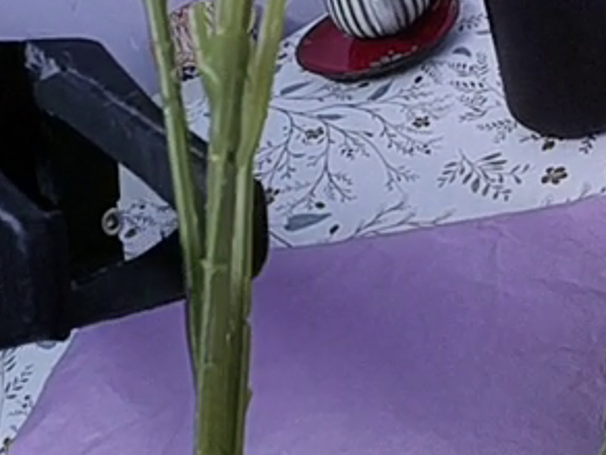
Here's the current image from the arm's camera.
(1) Which is closer to where the photo was taken from, point (79, 416) or point (54, 115)?
(a) point (54, 115)
(b) point (79, 416)
Solution: (a)
(2) Estimate how far from the lens point (245, 19) is.
(a) 19 centimetres
(b) 9 centimetres
Solution: (b)
(3) Please determine how far apart point (54, 115) and point (179, 179) are.
(a) 5 centimetres
(b) 9 centimetres
(c) 3 centimetres
Solution: (a)
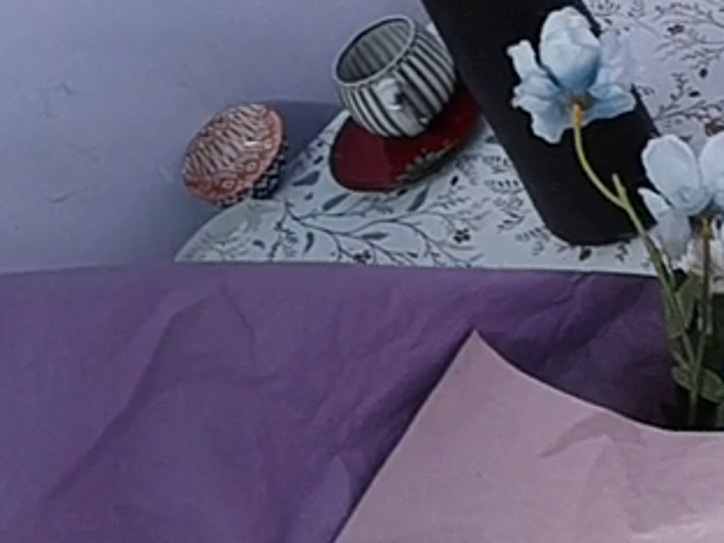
(4) Which is closer to where the photo was taken from, point (98, 465) or point (474, 384)?
(a) point (98, 465)
(b) point (474, 384)
Solution: (a)
(5) Estimate how far from the lens point (342, 24) is.
(a) 41 centimetres
(b) 83 centimetres
Solution: (b)
(6) Please determine how far apart point (91, 414) and point (63, 117) are.
(a) 128 centimetres
(b) 13 centimetres
(c) 27 centimetres
(d) 59 centimetres
Solution: (d)
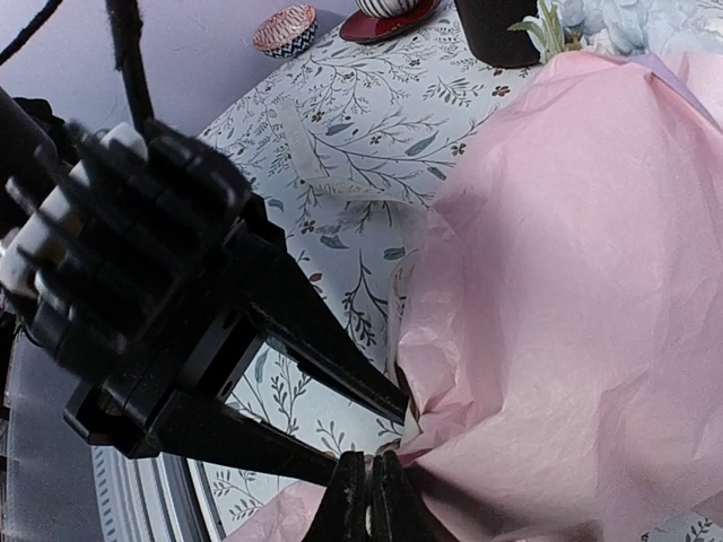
(7) Which is closer to where the photo was taken from, point (144, 359) or point (313, 122)?
(a) point (313, 122)
(b) point (144, 359)
Solution: (b)
(8) Estimate how far from the lens point (469, 499) is.
(a) 15 centimetres
(b) 69 centimetres
(c) 7 centimetres
(d) 32 centimetres
Solution: (c)
(9) Please determine how far apart point (214, 107) and point (313, 122) are.
(a) 32 centimetres
(b) 21 centimetres
Solution: (a)
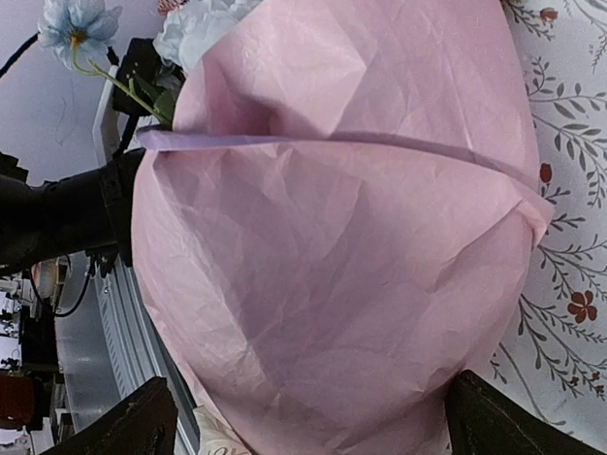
(10) Which is closer to where the photo was taken from, point (235, 163) or point (37, 344)?
(a) point (37, 344)
(b) point (235, 163)
Solution: (b)
(11) Estimate how far from the lens point (272, 158) is.
(a) 8 centimetres
(b) 5 centimetres
(c) 1 centimetre
(d) 2 centimetres
Solution: (a)
(12) Please determine how far apart point (455, 445) and point (344, 181) are.
(a) 9 centimetres
(b) 2 centimetres
(c) 4 centimetres
(d) 6 centimetres
Solution: (a)
